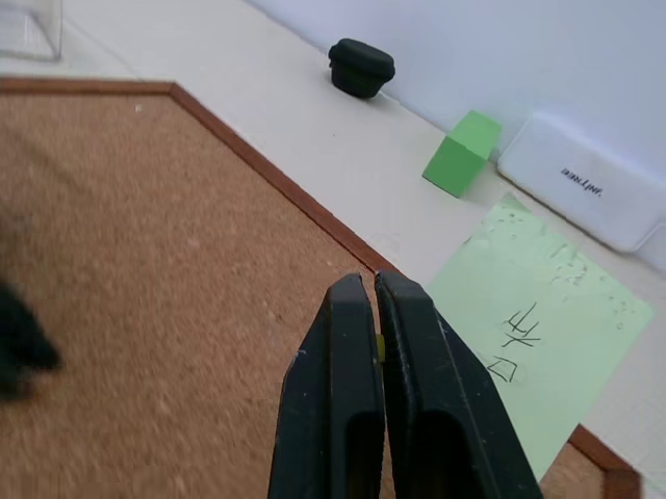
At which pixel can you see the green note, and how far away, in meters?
(541, 313), 0.135 meters

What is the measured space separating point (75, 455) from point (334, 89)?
1.626ft

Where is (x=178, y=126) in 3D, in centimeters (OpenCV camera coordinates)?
(-10.1, -8.4, 27.7)

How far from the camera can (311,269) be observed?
22.1cm

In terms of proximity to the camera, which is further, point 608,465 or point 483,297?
point 608,465

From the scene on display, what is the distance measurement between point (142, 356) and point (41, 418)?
34mm

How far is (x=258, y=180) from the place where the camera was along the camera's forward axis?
0.878 feet

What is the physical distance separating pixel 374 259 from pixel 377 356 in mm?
187

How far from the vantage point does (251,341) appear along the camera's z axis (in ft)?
0.557

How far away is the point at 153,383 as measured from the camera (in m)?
0.140

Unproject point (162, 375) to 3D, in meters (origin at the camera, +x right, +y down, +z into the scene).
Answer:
(-0.057, 0.044, 0.143)

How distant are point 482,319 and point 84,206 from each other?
0.575 ft

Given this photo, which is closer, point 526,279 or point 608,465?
point 526,279

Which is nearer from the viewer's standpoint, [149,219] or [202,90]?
[149,219]

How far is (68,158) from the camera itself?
20.7 cm

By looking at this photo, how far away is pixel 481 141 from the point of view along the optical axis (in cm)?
44.5

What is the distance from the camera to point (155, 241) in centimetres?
18.9

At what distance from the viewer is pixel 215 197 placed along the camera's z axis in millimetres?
235
